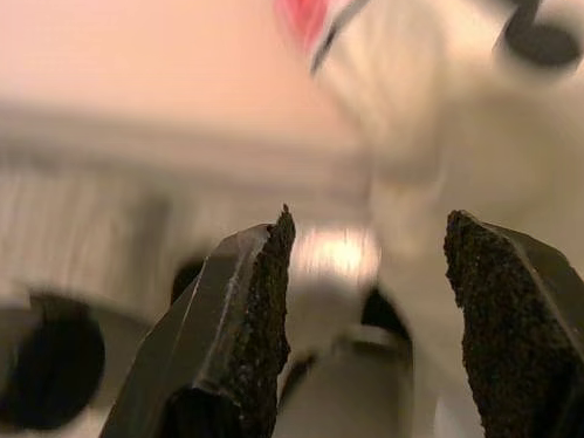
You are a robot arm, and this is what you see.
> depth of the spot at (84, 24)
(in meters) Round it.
0.24 meters
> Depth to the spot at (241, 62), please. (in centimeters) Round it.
22 centimeters
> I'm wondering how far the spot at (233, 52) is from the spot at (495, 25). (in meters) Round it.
0.14 meters
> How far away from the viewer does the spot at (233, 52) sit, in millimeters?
221 millimeters
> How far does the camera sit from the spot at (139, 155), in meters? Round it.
0.27 meters
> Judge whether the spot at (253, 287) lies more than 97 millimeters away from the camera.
No
